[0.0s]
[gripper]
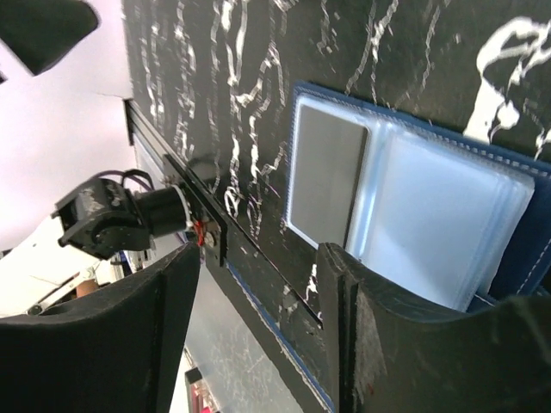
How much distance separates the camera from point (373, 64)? about 16.5 cm
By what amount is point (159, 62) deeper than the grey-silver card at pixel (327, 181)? about 23.1 cm
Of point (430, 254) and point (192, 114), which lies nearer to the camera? point (430, 254)
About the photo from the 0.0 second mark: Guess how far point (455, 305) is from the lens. about 13.7 cm
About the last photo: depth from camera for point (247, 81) about 26.6 cm
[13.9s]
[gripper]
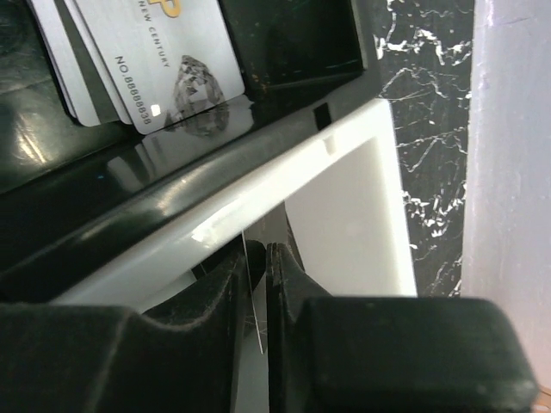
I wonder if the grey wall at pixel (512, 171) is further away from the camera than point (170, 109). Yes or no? yes
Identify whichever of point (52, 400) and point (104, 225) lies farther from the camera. point (104, 225)
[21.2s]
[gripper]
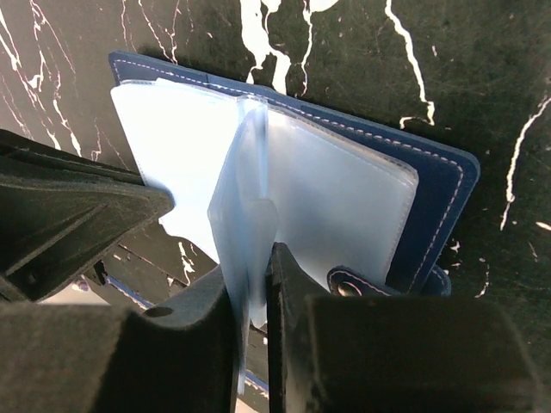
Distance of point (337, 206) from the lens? about 12.2 cm
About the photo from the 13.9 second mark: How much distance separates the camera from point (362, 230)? about 14.6 cm
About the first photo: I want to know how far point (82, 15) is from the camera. about 21.0 cm
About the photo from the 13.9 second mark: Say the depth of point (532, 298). about 39.4 cm
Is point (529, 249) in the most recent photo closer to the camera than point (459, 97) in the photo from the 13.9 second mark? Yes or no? yes
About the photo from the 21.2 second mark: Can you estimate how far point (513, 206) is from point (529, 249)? about 1.5 cm
